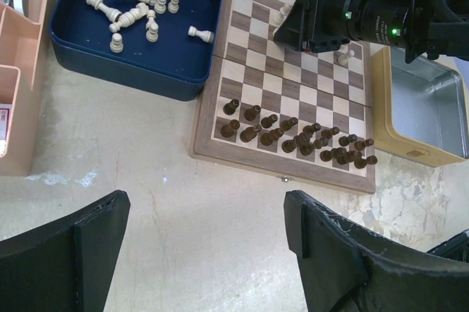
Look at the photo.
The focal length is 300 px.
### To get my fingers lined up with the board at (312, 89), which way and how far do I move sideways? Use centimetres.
14.1 right

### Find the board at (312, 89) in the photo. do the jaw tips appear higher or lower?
lower

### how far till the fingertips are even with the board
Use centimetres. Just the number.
29.8

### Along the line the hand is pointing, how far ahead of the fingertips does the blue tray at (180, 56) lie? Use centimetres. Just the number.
30.0

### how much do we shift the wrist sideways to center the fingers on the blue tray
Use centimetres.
5.6 left

